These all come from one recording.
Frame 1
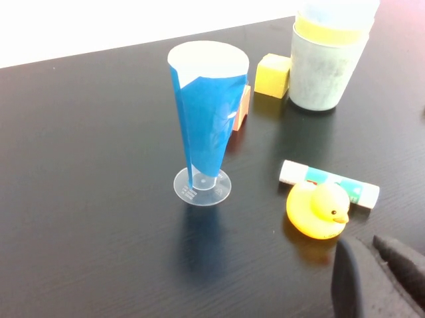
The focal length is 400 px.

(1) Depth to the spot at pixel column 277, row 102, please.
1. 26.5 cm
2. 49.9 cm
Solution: 2
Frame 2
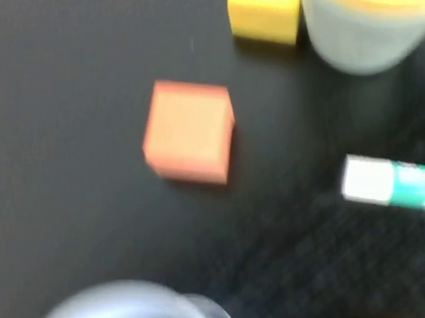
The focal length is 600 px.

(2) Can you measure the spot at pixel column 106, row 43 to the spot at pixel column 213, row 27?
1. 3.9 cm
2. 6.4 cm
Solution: 2
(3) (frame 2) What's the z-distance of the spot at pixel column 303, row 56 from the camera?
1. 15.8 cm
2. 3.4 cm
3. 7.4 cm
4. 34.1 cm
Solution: 4
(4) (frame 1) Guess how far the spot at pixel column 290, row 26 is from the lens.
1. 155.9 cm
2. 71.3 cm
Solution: 2
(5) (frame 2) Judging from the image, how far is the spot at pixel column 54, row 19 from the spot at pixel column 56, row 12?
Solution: 0.5 cm.
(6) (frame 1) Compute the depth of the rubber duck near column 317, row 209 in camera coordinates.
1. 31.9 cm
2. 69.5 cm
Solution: 1
